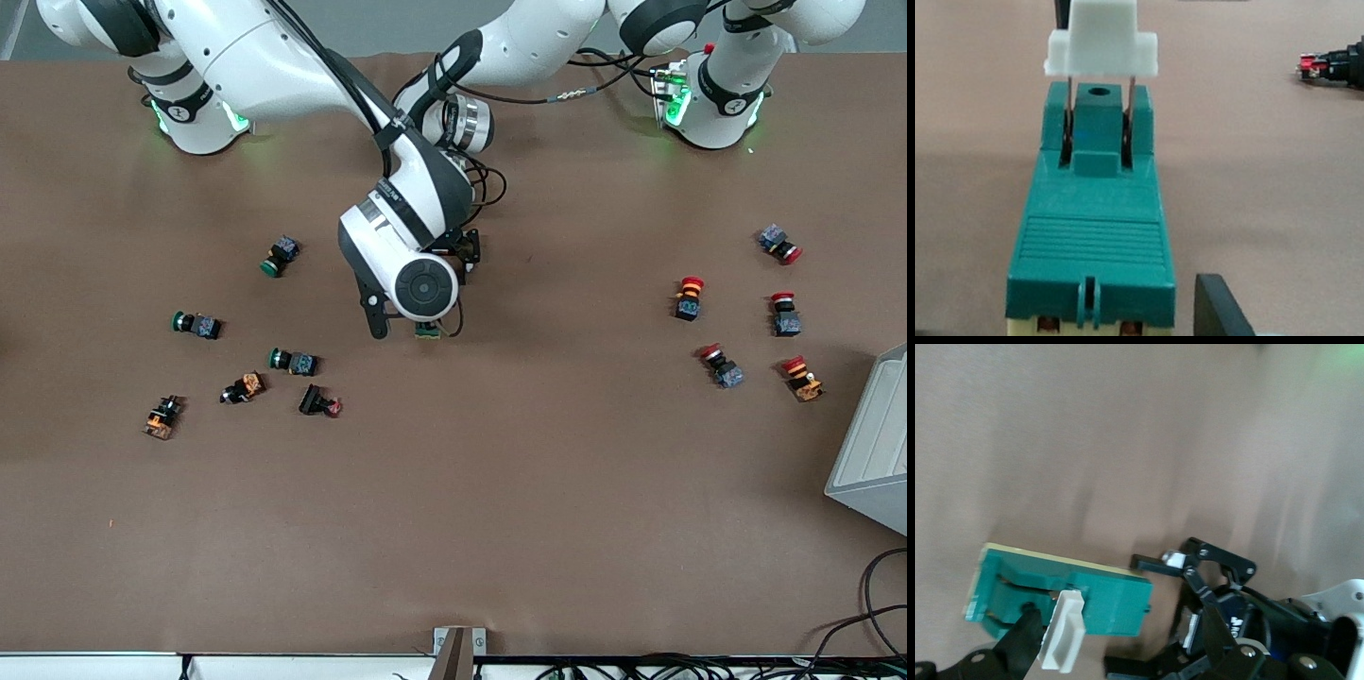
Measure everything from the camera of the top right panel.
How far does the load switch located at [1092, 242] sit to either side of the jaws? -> Measured sideways from the fingers, the position of the load switch located at [1092, 242] is 0.6 in right.
